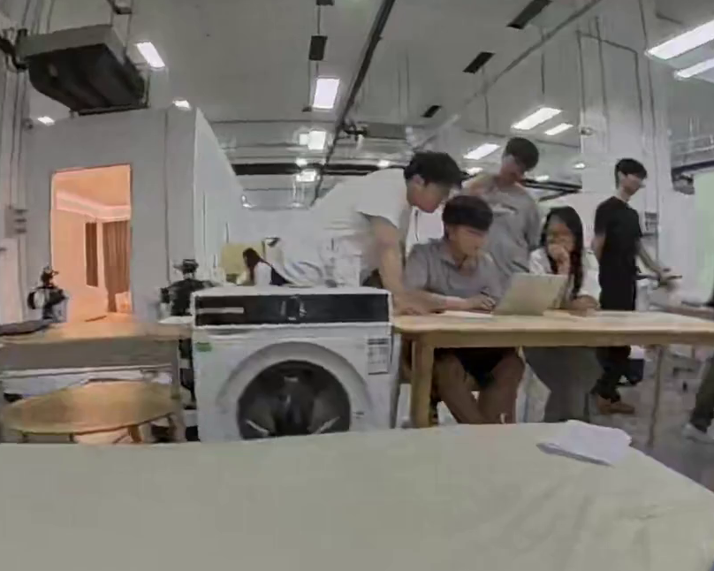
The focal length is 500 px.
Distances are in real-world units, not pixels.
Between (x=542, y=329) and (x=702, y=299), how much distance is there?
4.041 meters

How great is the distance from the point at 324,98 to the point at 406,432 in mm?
6948

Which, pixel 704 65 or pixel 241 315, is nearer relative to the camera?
pixel 241 315

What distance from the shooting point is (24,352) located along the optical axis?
1.363 m

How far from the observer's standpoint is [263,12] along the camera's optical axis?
736.9 cm

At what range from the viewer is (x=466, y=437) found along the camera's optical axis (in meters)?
0.962

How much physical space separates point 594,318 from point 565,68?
252.27 inches

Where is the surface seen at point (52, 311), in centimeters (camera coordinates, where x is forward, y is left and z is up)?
(324.8, 221.4, -11.0)

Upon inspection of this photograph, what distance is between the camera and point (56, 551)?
0.476m

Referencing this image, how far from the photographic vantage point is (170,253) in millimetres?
6065

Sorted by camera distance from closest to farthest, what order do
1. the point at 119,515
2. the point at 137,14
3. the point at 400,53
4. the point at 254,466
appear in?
the point at 119,515 < the point at 254,466 < the point at 137,14 < the point at 400,53

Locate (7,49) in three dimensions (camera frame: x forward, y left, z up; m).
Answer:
(4.484, 3.868, 2.878)

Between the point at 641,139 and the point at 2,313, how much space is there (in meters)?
8.384

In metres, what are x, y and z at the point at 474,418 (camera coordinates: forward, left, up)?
(2.086, -0.512, -0.567)

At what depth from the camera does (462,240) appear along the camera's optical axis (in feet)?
7.335

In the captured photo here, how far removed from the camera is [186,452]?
874 millimetres

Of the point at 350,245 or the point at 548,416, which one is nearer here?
the point at 350,245

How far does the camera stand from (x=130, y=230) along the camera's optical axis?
234.36 inches

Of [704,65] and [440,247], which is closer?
[440,247]

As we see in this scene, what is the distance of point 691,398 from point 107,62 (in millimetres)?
6430

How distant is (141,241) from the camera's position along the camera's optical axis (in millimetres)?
5976

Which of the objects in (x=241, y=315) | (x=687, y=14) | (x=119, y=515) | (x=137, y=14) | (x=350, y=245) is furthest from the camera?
(x=137, y=14)

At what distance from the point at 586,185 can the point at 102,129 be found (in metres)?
6.408
